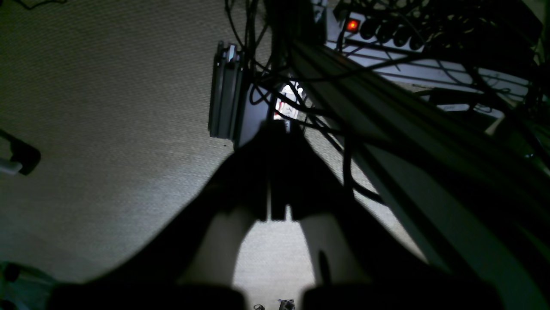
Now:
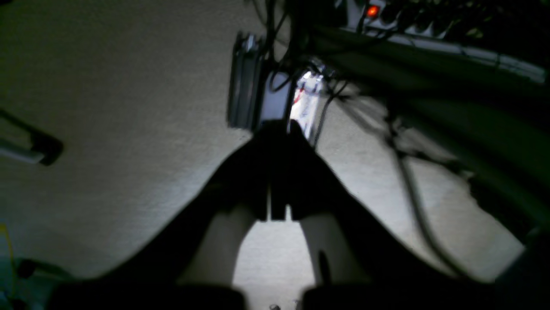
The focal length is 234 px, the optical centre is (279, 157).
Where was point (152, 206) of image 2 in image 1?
[133, 213]
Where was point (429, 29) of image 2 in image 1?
[407, 43]
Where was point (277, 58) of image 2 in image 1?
[259, 69]
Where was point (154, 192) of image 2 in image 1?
[135, 199]
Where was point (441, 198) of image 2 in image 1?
hidden
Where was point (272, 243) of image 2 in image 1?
[257, 249]
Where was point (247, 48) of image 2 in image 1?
[228, 58]
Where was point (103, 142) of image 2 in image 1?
[82, 150]
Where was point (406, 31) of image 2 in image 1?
[386, 44]
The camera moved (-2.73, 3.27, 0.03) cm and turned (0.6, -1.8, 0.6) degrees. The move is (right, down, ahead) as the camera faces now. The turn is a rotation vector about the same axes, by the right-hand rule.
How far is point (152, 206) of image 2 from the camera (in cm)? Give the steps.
In image 1: (133, 213)
Lens distortion: small
With the camera's turn undone = (133, 213) rotated by (-0.6, 1.8, -0.6) degrees = (143, 216)
Parallax in y = 216 - 206 = 10 px
Pixels from centre = 216 - 157 = 59 px
Depth = (focal length * move down - pixels from centre * move ahead) / parallax = (234 * 3.27 - 59 * 0.03) / 10 = (765.18 - 1.77) / 10 = 763.41 / 10 = 76.3 cm
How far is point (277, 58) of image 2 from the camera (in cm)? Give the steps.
In image 1: (259, 69)
Lens distortion: small
With the camera's turn undone = (259, 69) rotated by (-0.6, 1.8, -0.6) degrees = (266, 72)
Parallax in y = 72 - 58 = 14 px
Pixels from centre = 72 - 157 = -85 px
Depth = (focal length * move down - pixels from centre * move ahead) / parallax = (234 * 3.27 - (-85) * 0.03) / 14 = (765.18 - (-2.55)) / 14 = 767.73 / 14 = 54.8 cm
